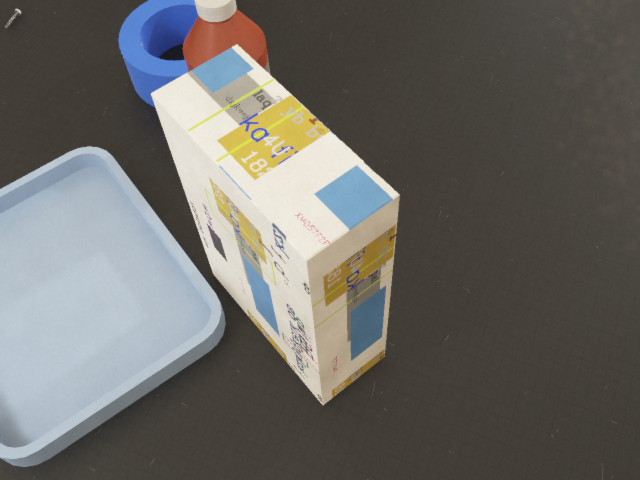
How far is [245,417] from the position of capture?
1.720ft

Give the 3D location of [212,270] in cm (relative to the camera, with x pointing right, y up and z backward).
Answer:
(-8.8, -2.5, -58.1)

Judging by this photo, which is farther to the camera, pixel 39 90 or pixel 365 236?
pixel 39 90

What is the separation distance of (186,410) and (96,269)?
14.8cm

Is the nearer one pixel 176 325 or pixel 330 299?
pixel 330 299

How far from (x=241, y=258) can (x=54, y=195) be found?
0.257m

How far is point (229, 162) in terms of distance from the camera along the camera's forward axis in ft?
1.239

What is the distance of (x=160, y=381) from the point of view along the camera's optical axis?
537mm

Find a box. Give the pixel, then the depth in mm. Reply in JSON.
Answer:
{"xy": [285, 217], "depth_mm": 358}

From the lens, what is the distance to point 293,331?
0.461m

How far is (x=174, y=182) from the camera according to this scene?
0.640 metres

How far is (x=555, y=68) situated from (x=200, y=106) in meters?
0.428

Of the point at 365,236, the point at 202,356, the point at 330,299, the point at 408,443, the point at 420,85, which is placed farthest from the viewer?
the point at 420,85

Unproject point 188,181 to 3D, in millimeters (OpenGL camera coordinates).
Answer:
(-85, 38, -460)

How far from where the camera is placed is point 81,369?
0.546 m

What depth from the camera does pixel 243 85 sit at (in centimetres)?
40.6

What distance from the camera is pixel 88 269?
1.945 ft

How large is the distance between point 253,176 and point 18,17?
52.9 centimetres
